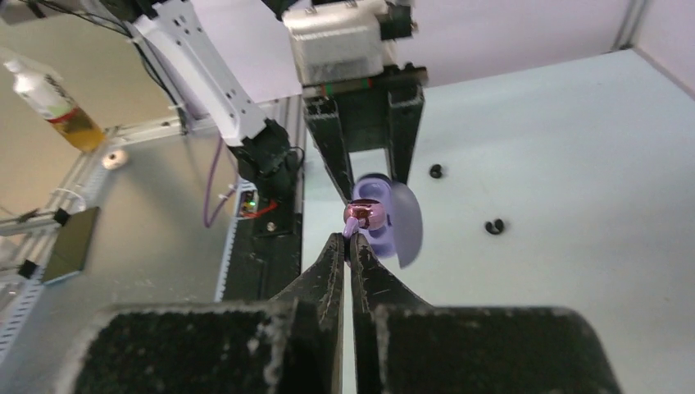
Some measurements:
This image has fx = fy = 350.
Prompt: Which is the more distant of the surface at (562,240) and the surface at (656,89)?
Response: surface at (656,89)

Prompt: From the camera, how far is the surface at (270,125) in cm? Leave out the unit.
Response: 53.7

Prompt: Need to know the nearer one: the surface at (492,112) or the surface at (447,214).
Response: surface at (447,214)

Prompt: What depth would a depth sensor at the camera report for the surface at (615,180) in cm? Leave out the unit.
Response: 53.4

Prompt: Give me the direct distance from the surface at (220,249) to the surface at (656,89). In cm, please. Leave out the unit.
Response: 83.5

